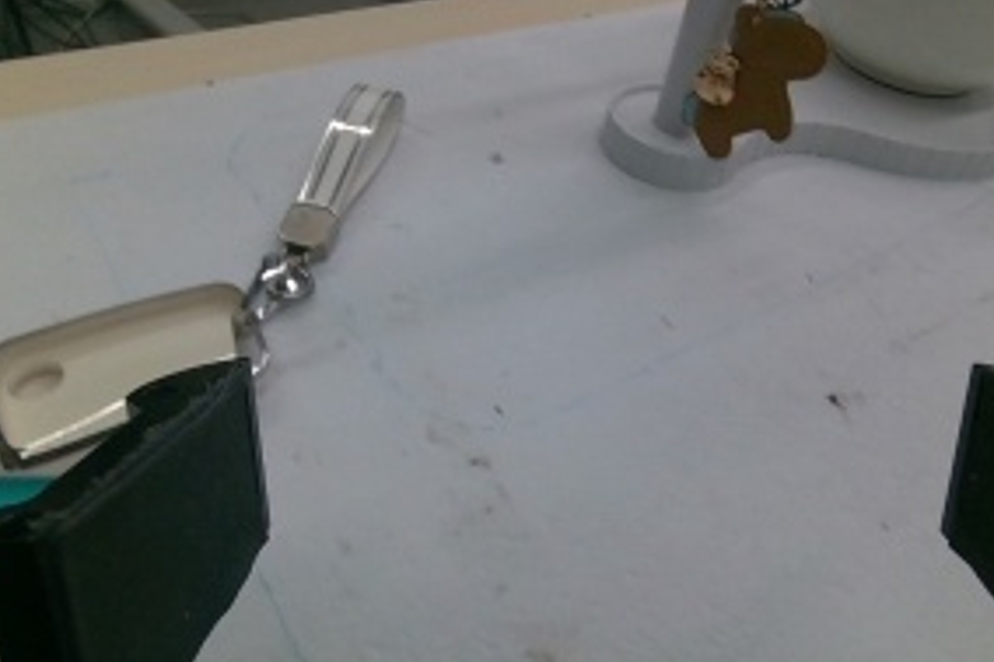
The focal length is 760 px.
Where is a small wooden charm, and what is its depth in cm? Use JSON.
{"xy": [778, 47], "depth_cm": 26.1}
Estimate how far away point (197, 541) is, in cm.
7.5
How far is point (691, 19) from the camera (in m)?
0.276
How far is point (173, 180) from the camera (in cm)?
26.4
